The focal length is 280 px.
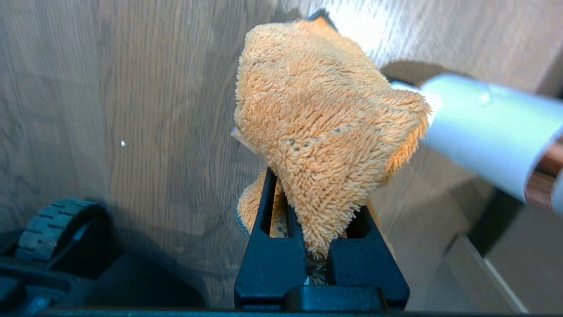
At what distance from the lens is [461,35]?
36.2 centimetres

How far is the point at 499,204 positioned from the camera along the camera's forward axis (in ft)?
1.41

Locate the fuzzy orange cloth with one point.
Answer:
(326, 119)

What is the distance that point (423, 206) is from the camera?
1.535ft

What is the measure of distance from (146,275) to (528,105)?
0.54m

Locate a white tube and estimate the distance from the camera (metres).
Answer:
[484, 128], 0.226 metres

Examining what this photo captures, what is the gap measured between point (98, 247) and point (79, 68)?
0.965 feet

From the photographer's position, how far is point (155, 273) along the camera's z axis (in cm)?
48.0

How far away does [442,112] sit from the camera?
0.26 metres

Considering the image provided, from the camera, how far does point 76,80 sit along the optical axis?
1.369 feet

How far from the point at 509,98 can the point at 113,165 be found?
20.96 inches

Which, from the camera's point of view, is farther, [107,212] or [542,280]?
[107,212]

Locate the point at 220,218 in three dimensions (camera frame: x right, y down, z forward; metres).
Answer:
(-0.111, 0.110, 0.503)

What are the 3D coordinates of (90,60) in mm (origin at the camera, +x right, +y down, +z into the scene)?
(-276, -137, 403)

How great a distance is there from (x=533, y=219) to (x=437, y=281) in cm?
22.8

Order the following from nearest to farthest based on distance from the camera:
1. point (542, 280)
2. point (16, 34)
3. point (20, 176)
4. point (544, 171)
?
point (544, 171)
point (542, 280)
point (16, 34)
point (20, 176)

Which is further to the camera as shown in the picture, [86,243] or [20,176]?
[20,176]

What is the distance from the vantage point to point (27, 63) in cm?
41.2

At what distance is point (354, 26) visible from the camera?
365 mm
